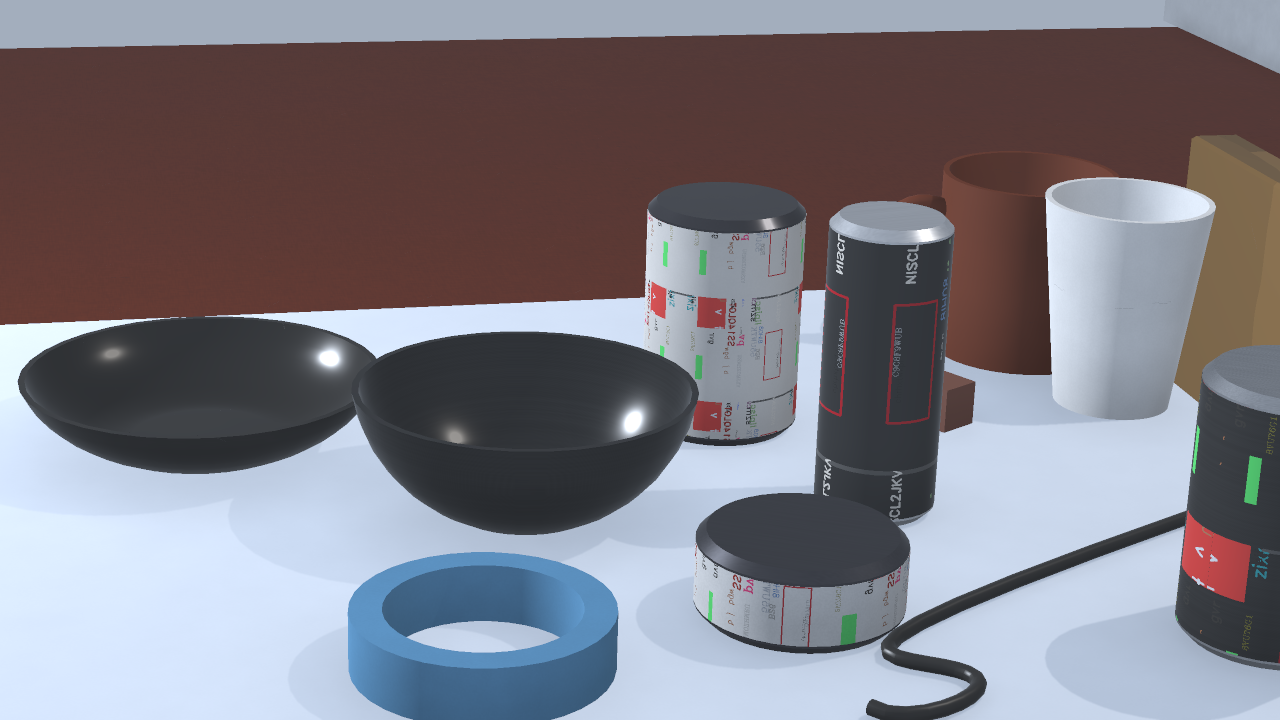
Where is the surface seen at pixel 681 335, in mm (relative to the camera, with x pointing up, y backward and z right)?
(11, -1127, 19)

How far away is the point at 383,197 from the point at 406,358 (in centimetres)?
332.7

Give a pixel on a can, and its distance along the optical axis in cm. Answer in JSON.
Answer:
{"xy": [884, 356], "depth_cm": 102.8}

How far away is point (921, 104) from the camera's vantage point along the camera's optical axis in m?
5.19

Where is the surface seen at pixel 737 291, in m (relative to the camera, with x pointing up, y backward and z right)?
(0.031, -1.114, 0.045)

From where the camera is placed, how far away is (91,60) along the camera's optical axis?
5.35 metres

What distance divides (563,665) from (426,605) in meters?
0.09

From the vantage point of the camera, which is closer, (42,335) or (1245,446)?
(1245,446)

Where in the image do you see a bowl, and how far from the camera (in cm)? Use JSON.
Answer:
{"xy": [196, 391], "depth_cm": 117.2}

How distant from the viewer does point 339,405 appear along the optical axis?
1139 millimetres

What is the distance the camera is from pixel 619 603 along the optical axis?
97.8cm

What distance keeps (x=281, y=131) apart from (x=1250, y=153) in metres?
2.60

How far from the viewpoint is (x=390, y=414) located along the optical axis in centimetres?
108.0

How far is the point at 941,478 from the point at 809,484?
0.06m

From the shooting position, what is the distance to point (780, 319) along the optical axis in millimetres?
1129

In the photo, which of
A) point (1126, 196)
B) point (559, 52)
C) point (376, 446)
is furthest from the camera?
point (559, 52)

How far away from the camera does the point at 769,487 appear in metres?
1.10

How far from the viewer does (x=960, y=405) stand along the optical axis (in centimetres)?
117.2
